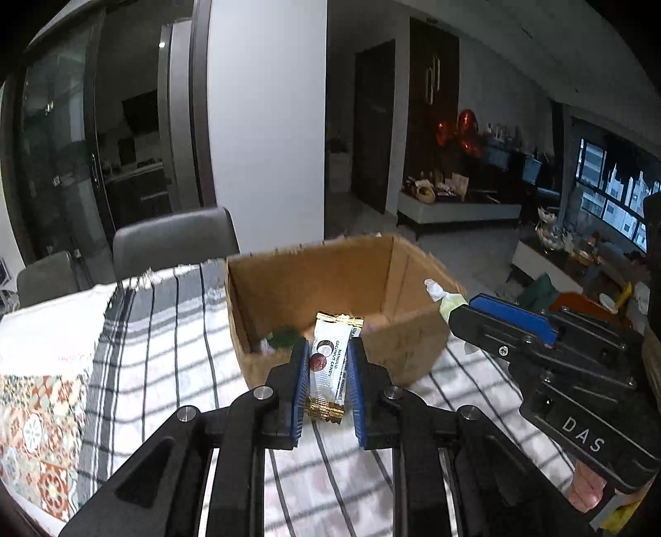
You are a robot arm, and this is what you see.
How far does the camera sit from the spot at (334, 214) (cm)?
280.4
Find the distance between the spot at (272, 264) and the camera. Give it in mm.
298
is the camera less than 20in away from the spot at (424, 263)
yes
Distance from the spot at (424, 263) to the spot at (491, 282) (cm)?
190.9
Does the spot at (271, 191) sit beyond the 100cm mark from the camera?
yes
